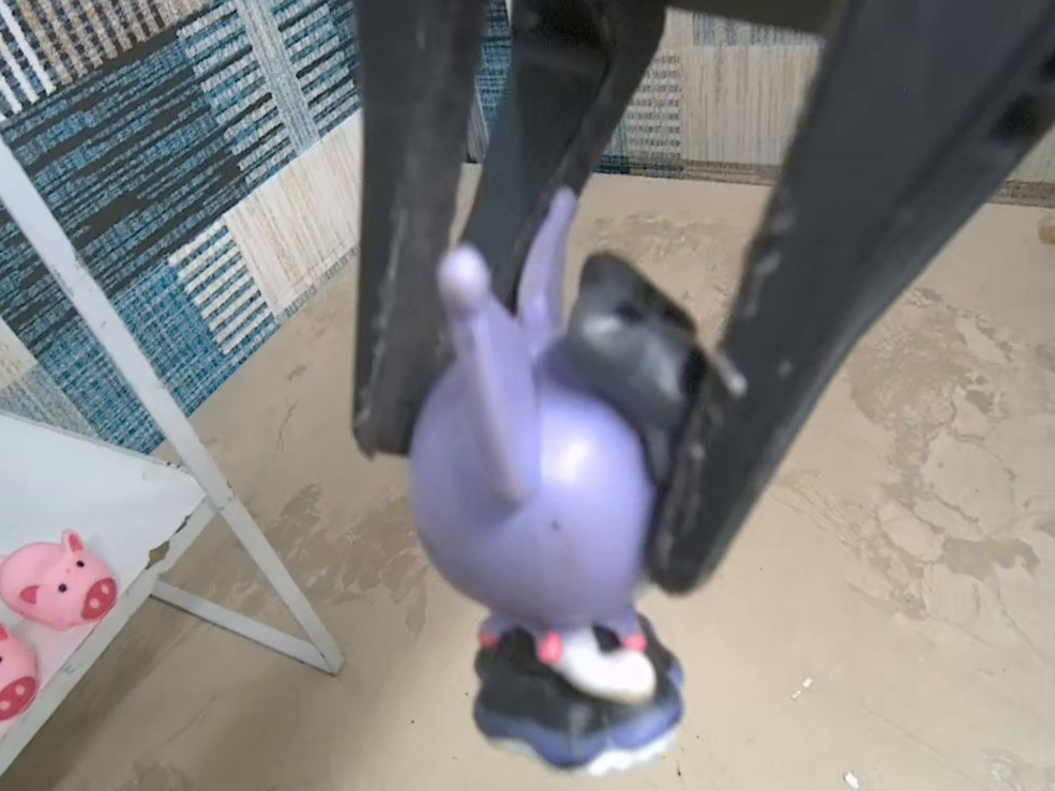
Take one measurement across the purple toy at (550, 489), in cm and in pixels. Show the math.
Real size ≈ 2.5 cm
Endpoints: (416, 526), (647, 463)
Apparent size = √((647 - 416)² + (526 - 463)²) = 239 px
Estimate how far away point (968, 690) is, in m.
0.367
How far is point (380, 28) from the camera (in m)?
0.071
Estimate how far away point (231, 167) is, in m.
0.689
